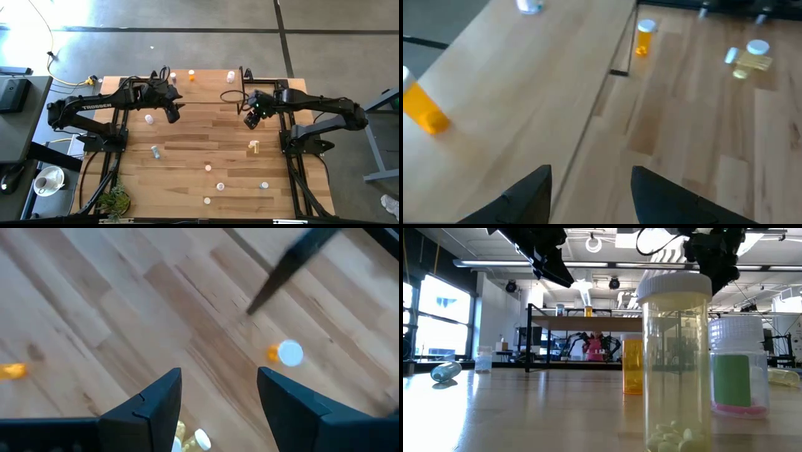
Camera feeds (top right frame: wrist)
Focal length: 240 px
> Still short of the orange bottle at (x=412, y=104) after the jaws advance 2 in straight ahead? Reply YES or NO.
YES.
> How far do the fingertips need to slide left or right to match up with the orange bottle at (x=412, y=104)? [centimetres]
14.0 cm left.
